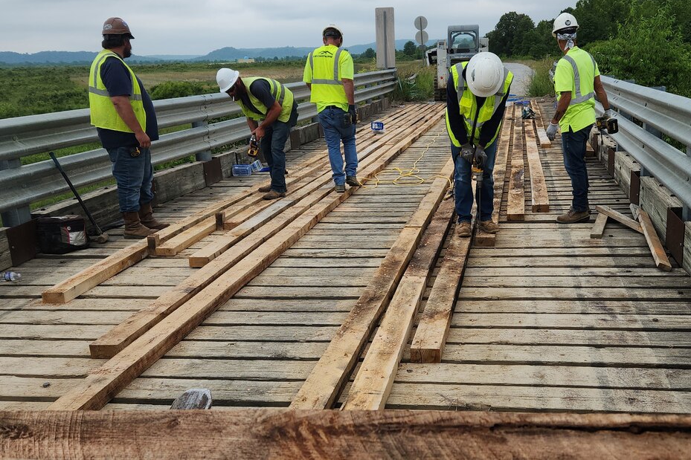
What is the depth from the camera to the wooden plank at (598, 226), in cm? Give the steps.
Edges: (602, 213), (593, 238)
Physical size across the view ≈ 23.8 cm
Apparent size = sqrt((602 - 593)^2 + (238 - 213)^2) = 27 px
Focal length ≈ 660 px
Depth = focal length * physical size / apparent size = 660 * 23.8 / 27 = 581.8 cm
